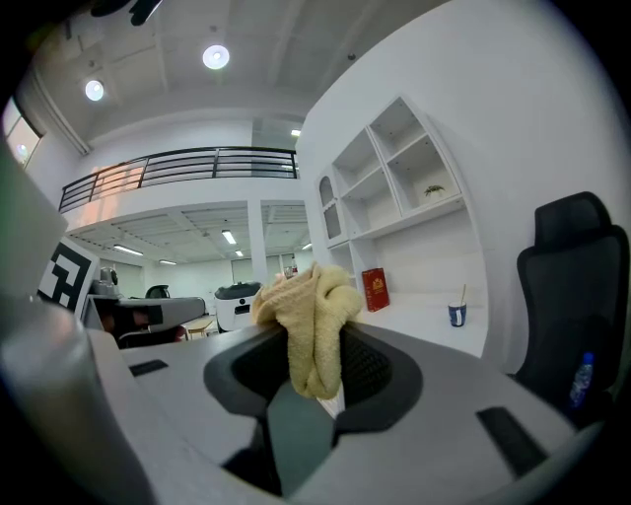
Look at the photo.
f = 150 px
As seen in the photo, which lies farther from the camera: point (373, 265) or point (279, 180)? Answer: point (279, 180)
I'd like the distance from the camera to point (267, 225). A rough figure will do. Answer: 3.8 m
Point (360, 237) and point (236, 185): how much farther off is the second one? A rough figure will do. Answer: 1.2 m
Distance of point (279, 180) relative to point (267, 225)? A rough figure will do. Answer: 1.6 m
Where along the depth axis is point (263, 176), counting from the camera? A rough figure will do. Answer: 2.6 m
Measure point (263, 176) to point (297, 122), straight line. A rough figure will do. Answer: 1.8 m
